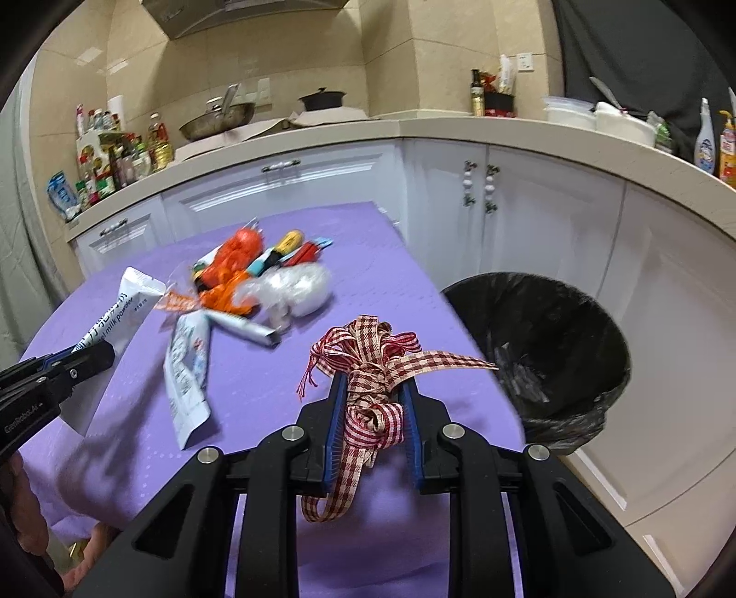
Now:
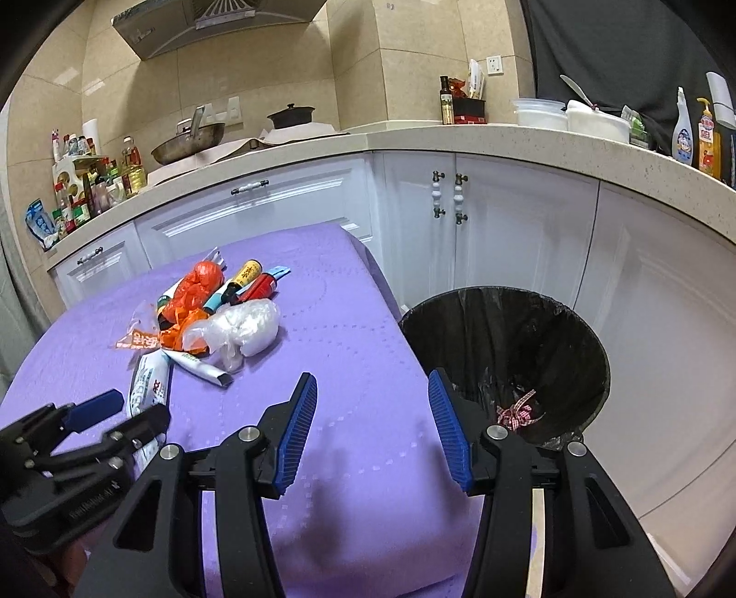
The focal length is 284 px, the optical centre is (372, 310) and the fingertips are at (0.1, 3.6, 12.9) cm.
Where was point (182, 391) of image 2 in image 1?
[223, 351]
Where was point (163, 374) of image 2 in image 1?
[204, 334]
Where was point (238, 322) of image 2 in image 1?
[292, 282]
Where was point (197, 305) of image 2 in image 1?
[239, 269]
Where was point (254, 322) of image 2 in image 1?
[308, 283]
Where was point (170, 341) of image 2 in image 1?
[212, 302]
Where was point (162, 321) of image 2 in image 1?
[199, 284]
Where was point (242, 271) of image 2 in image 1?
[284, 240]
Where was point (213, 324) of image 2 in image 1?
[266, 283]
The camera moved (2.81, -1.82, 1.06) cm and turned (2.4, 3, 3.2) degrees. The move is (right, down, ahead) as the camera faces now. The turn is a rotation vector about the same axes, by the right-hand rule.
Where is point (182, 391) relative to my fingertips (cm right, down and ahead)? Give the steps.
Same point in image 1: (223, 351)
Lens distortion: too large to triangulate
Estimated depth ≈ 18.9 cm
Right of the camera ≈ -15.8 cm
Down from the camera ≈ 6.8 cm
From the fingertips = (right, down, depth) − fingertips = (-15.8, 6.8, 18.9) − (0.1, 3.6, 12.9) = (-15.9, 3.2, 6.0) cm
Between the fingers? no
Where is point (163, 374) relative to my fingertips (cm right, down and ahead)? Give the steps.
Same point in image 1: (204, 334)
Lens distortion: too large to triangulate
Estimated depth ≈ 19.0 cm
Right of the camera ≈ -17.9 cm
Down from the camera ≈ 5.5 cm
From the fingertips = (right, down, depth) − fingertips = (-17.9, 5.5, 19.0) − (0.1, 3.6, 12.9) = (-18.0, 1.9, 6.1) cm
Between the fingers? no
